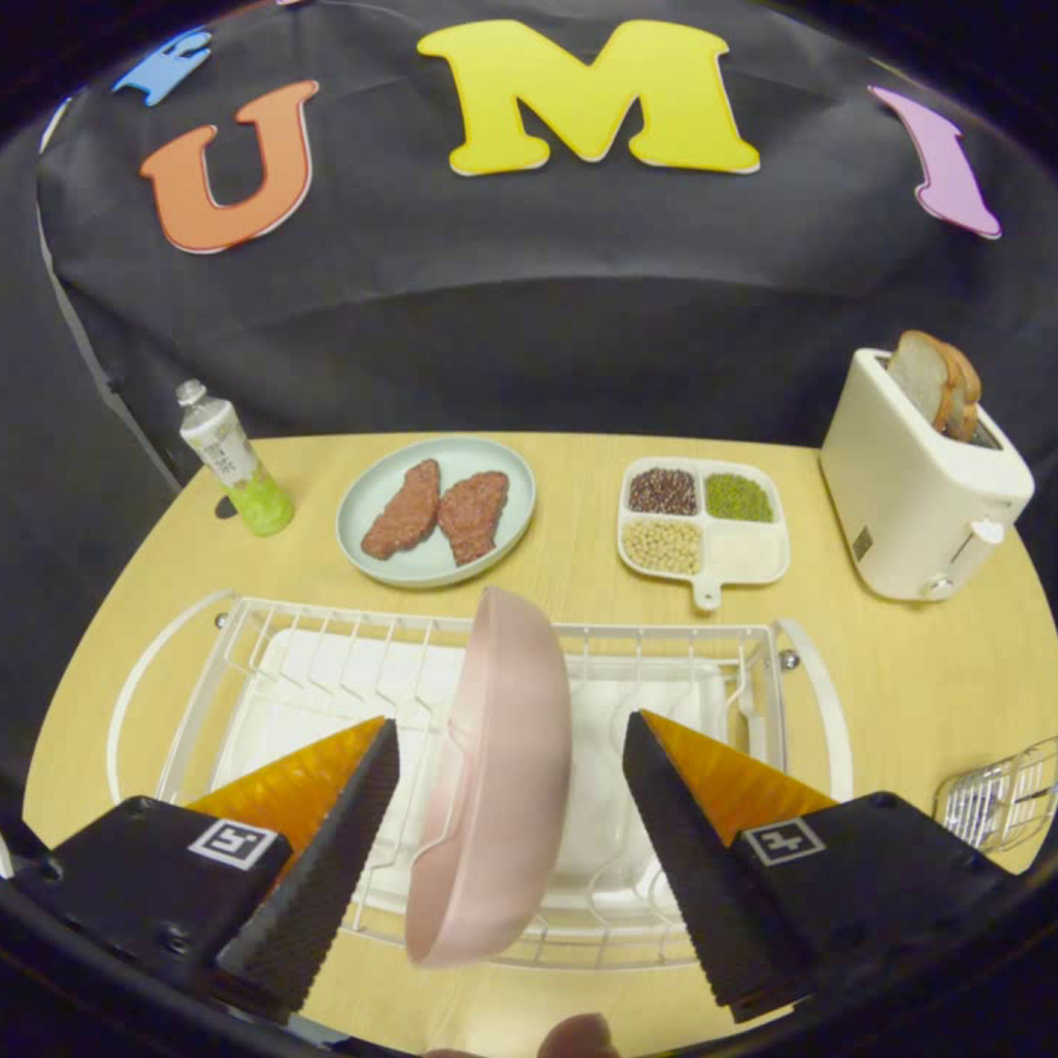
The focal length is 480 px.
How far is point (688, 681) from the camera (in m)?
0.322
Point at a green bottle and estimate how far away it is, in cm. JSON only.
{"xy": [210, 423], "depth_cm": 37.5}
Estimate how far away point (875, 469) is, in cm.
31.0
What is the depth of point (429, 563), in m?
0.443
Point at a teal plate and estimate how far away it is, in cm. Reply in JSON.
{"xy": [419, 567], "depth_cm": 44.0}
